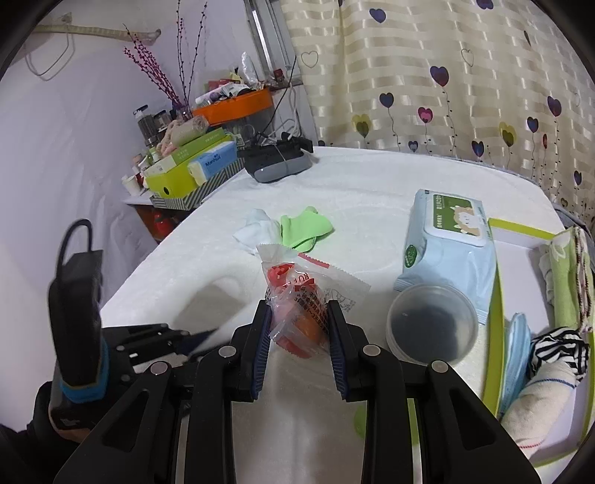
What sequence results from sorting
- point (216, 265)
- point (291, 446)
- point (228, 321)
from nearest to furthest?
point (291, 446) → point (228, 321) → point (216, 265)

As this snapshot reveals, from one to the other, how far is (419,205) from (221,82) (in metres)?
0.82

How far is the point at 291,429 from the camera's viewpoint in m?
0.14

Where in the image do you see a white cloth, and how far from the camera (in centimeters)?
[257, 229], 27.7 centimeters

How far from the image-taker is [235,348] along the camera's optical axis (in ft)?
0.26

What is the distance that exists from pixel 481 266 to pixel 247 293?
248 mm

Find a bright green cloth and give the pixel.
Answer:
(303, 227)

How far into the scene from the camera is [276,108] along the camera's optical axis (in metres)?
0.76

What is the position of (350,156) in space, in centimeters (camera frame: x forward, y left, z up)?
(48.9, -12.7, 21.5)

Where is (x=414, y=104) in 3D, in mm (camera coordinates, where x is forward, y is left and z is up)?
(484, -334, 409)

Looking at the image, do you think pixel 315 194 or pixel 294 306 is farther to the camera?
pixel 315 194

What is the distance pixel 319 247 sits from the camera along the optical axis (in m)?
0.29

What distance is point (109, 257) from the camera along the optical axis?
855 mm

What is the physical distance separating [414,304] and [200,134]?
726mm

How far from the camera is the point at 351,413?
0.473ft

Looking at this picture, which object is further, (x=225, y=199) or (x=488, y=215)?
(x=225, y=199)

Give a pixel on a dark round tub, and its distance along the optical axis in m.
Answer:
[431,324], 0.131 m

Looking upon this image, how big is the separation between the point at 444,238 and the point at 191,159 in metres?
0.60

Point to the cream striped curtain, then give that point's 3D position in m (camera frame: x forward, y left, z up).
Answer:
(428, 75), at (0.420, -0.372, 0.491)

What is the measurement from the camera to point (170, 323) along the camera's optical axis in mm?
252

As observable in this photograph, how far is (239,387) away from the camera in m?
0.06

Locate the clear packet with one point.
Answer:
(298, 298)

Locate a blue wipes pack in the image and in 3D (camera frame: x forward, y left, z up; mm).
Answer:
[450,257], at (159, -128, -6)
